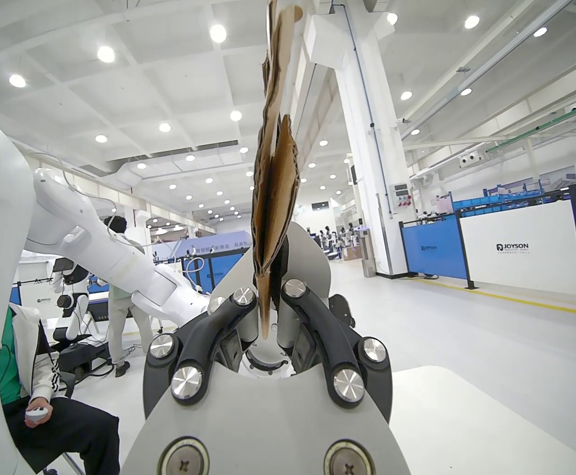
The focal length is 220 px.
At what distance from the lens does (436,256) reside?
3537 mm

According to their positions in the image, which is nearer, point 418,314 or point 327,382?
point 327,382

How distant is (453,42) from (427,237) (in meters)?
3.42

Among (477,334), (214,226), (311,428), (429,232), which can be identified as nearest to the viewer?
(311,428)

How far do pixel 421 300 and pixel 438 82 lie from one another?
4.59 meters

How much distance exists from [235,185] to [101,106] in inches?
122.97

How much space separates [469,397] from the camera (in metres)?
0.47

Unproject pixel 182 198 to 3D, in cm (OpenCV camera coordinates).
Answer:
(-302.4, -102.4, 586.3)

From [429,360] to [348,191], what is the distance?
4345 mm

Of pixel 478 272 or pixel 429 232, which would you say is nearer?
pixel 478 272

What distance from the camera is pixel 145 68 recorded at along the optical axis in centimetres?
299.2

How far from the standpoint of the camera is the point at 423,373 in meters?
0.58

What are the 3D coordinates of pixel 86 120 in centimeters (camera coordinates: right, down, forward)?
(-356.2, -205.4, 347.5)

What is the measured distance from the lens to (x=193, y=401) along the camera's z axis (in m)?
0.05

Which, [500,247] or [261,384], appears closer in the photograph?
[261,384]

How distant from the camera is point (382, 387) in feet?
0.21

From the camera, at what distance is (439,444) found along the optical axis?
1.235 feet

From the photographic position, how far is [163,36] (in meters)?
2.67

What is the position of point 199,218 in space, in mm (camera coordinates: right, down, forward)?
(-2428, -452, 5589)

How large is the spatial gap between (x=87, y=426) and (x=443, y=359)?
2.13 meters

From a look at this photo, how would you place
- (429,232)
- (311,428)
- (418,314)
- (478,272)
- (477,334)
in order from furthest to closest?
(429,232) > (478,272) > (418,314) > (477,334) > (311,428)

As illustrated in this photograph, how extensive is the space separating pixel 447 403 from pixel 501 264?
123.07 inches

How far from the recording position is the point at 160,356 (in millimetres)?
68
